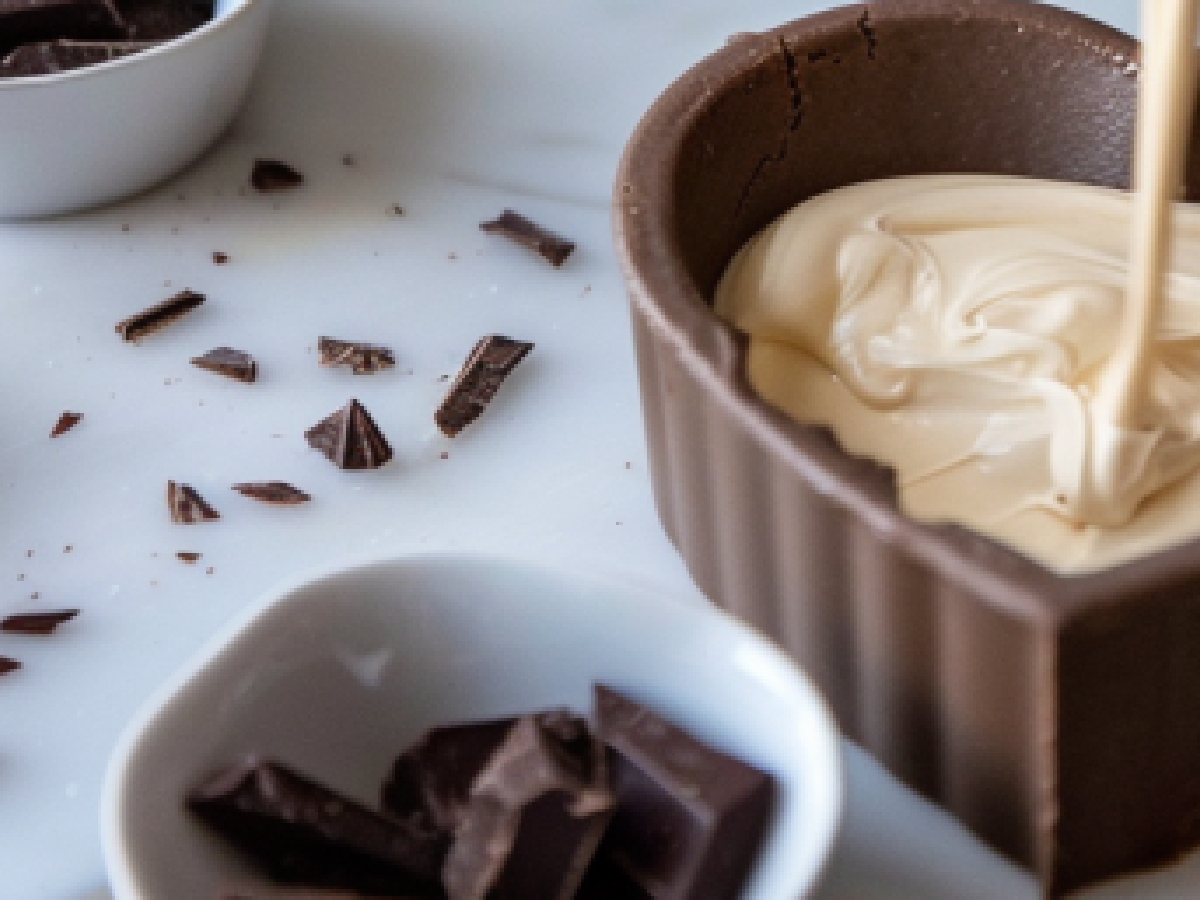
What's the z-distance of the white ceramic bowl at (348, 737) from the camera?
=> 58.6 centimetres
